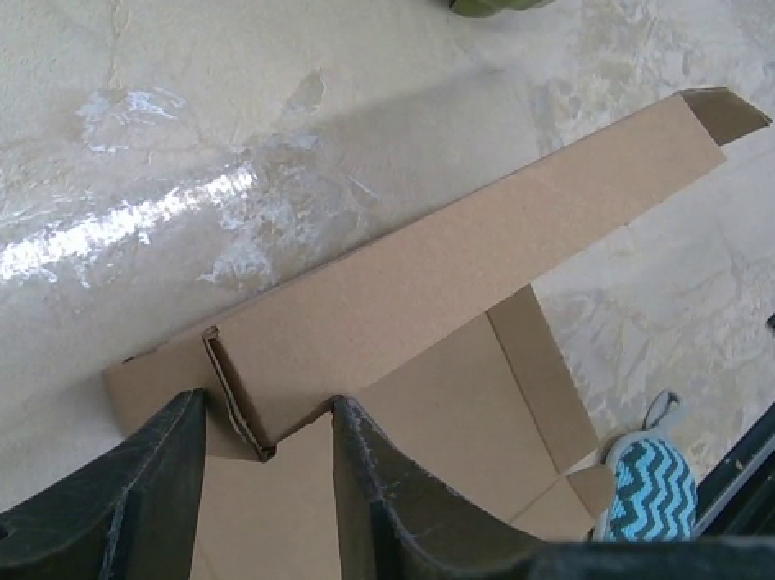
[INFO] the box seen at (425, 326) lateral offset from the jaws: right: 3.8 cm
